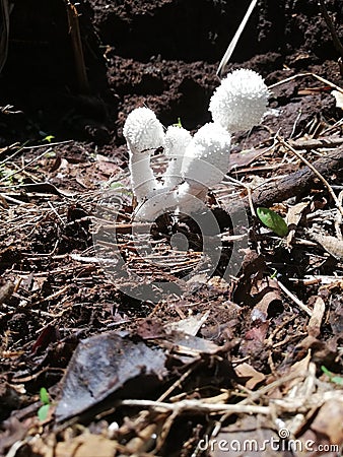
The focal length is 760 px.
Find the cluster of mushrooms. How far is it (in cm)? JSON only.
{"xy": [188, 148], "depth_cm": 51.7}
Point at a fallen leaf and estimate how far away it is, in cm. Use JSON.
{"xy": [108, 372], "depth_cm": 38.8}
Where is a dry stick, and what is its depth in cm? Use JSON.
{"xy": [295, 299], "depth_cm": 47.0}
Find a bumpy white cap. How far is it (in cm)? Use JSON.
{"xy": [207, 155], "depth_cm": 50.0}
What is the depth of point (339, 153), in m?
0.54
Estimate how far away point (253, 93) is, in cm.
49.2
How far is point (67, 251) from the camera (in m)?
0.53
